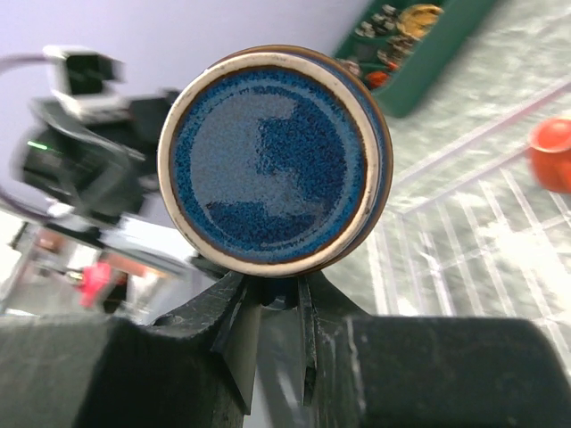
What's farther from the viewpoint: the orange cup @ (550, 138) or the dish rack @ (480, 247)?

the dish rack

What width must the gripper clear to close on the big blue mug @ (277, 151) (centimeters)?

6.1 centimetres

